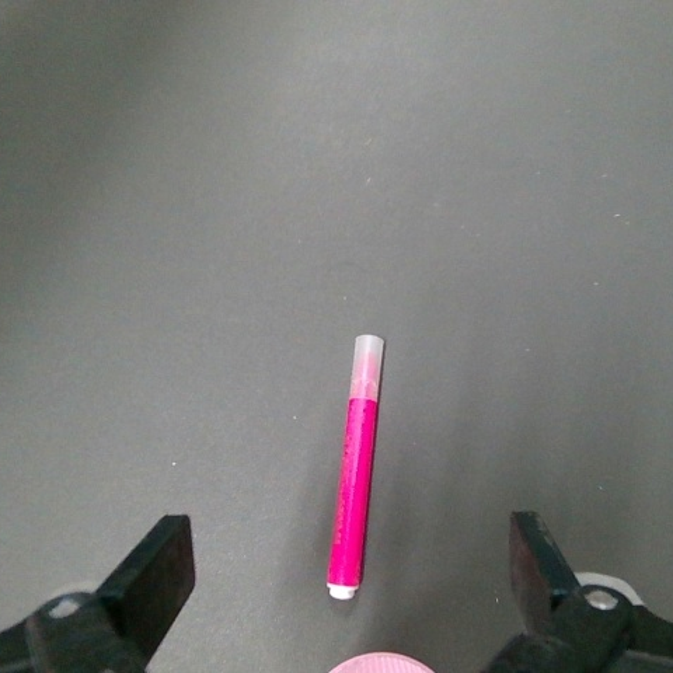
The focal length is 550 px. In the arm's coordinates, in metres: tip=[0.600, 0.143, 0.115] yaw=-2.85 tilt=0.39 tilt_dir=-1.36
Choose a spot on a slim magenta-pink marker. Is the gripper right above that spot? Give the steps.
Slim magenta-pink marker: pixel (349, 529)
Going straight down, the gripper lands at: (360, 533)
Offset right in the image ≈ -0.005 m
Offset up in the image ≈ 0.003 m
Image right, in the arm's axes = (cos(yaw), sin(yaw)) = (cos(-2.85), sin(-2.85)) = (-0.958, -0.287)
Image up, in the arm's axes = (-sin(yaw), cos(yaw)) = (0.287, -0.958)
Move = offset right · image right + offset up · image up = -0.005 · (-0.958, -0.287) + 0.003 · (0.287, -0.958) = (0.006, -0.001) m
Target = tip + move = (0.600, 0.143) + (0.006, -0.001) = (0.606, 0.142) m
Distance to move = √(0.006² + (-0.001)²) = 0.006 m
Lined up (within 0.02 m)? 0.006 < 0.02, so yes
